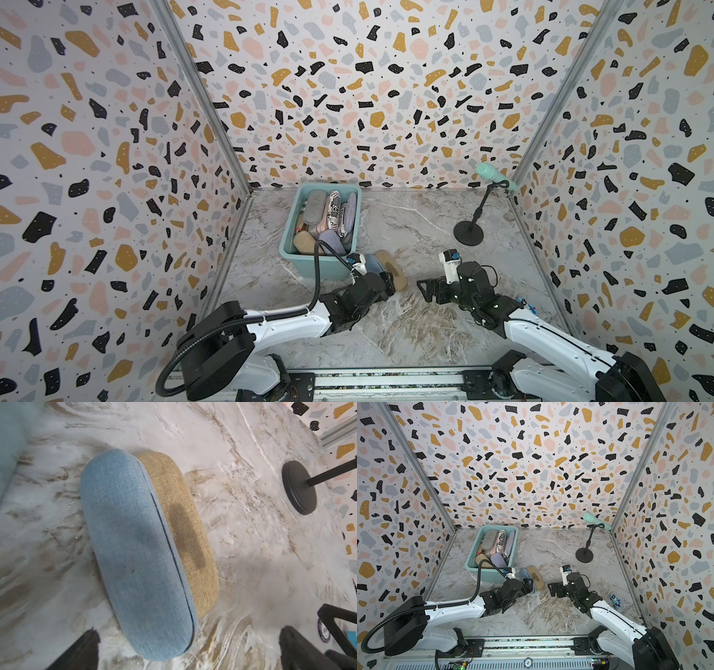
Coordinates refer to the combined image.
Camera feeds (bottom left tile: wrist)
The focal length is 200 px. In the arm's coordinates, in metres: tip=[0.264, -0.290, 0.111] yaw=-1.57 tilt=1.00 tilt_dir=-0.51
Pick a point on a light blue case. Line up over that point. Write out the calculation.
Light blue case: pixel (140, 554)
Where the gripper would land: (128, 626)
Error right in the image ≈ -0.005 m (as if seen from straight overhead; perspective puts the point's pixel right of the landing spot)
Error up in the image ≈ 0.046 m
Image right, in the arm's axes = (cos(yaw), sin(yaw)) = (cos(-1.57), sin(-1.57)) = (0.001, -1.000)
Image up, in the arm's axes = (-sin(yaw), cos(yaw)) = (1.000, 0.001)
Move = error right · image right + error up · image up = -0.005 · (0.001, -1.000) + 0.046 · (1.000, 0.001) = (0.046, 0.005) m
New position = tip + move = (0.264, -0.290) + (0.046, 0.005) = (0.310, -0.285) m
Distance to move = √(0.046² + 0.005²) = 0.046 m
Lined up before the move (within 0.02 m)? 0.046 ≥ 0.02, so no
